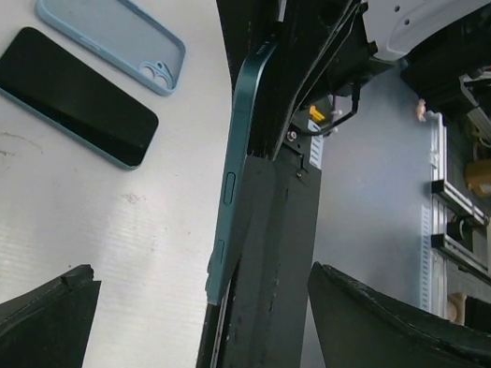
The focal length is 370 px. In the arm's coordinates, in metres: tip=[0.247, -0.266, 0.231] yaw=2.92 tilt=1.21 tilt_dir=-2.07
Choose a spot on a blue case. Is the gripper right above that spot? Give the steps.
Blue case: pixel (113, 28)
Spot straight below the gripper: (68, 297)
Error right in the image ≈ 0.013 m
Error up in the image ≈ 0.269 m
Image right, in the arm's axes = (cos(yaw), sin(yaw)) = (cos(2.92), sin(2.92)) = (-0.976, 0.220)
Image up, in the arm's axes = (-sin(yaw), cos(yaw)) = (-0.220, -0.976)
Move = error right · image right + error up · image up = 0.013 · (-0.976, 0.220) + 0.269 · (-0.220, -0.976) = (-0.072, -0.260) m
Target = tip + move = (0.247, -0.266) + (-0.072, -0.260) = (0.175, -0.526) m
Distance to move = √((-0.072)² + (-0.260)²) = 0.270 m
Lined up (within 0.02 m)? 0.270 ≥ 0.02, so no
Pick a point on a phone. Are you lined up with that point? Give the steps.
Phone: pixel (36, 72)
Spot straight below the gripper: (68, 297)
Error right in the image ≈ -0.052 m
Error up in the image ≈ 0.190 m
Image right, in the arm's axes = (cos(yaw), sin(yaw)) = (cos(2.92), sin(2.92)) = (-0.976, 0.220)
Image up, in the arm's axes = (-sin(yaw), cos(yaw)) = (-0.220, -0.976)
Move = error right · image right + error up · image up = -0.052 · (-0.976, 0.220) + 0.190 · (-0.220, -0.976) = (0.009, -0.197) m
Target = tip + move = (0.247, -0.266) + (0.009, -0.197) = (0.256, -0.463) m
Distance to move = √(0.009² + (-0.197)²) = 0.197 m
Lined up (within 0.02 m)? 0.197 ≥ 0.02, so no
